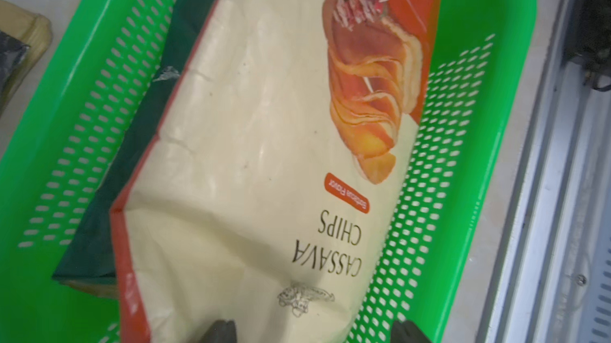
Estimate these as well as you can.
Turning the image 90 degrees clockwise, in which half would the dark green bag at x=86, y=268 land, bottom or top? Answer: top
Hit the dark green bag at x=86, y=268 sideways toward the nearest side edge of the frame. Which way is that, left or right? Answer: left
